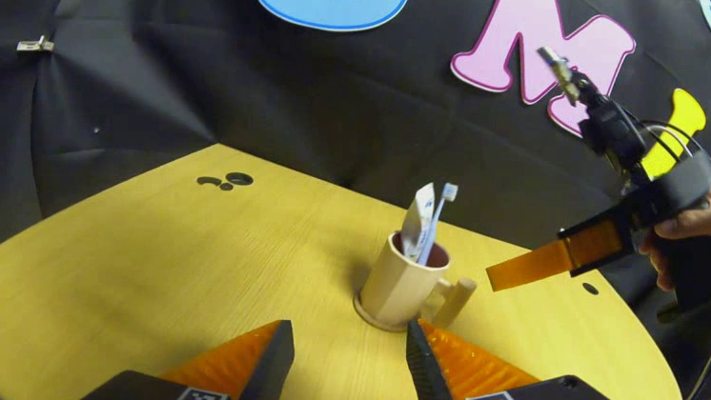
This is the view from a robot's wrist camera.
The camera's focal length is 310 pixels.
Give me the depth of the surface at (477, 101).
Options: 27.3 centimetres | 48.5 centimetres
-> 48.5 centimetres
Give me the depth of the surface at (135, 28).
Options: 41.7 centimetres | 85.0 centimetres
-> 41.7 centimetres
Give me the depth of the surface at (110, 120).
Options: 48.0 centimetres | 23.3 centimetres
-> 48.0 centimetres
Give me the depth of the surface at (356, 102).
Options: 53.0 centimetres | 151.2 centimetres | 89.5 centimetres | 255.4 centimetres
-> 53.0 centimetres
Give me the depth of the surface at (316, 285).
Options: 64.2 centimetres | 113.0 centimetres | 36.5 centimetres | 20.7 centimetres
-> 36.5 centimetres
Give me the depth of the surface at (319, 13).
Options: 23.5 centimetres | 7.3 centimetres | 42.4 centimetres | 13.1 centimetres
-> 42.4 centimetres
